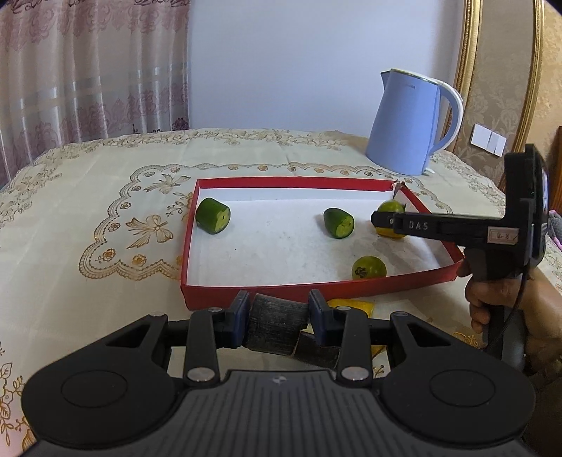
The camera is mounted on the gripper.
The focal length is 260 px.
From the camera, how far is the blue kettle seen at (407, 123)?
Around 0.480 meters
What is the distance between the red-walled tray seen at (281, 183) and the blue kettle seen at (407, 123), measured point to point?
Around 0.339 meters
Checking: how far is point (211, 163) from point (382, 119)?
Around 0.382 meters
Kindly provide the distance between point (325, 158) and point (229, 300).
Around 0.414 meters
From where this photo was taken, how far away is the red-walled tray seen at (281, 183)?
Around 0.365 meters
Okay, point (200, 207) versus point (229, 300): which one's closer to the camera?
Point (229, 300)
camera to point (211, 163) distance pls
Around 0.463 meters
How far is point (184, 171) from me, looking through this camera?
Around 0.430 meters
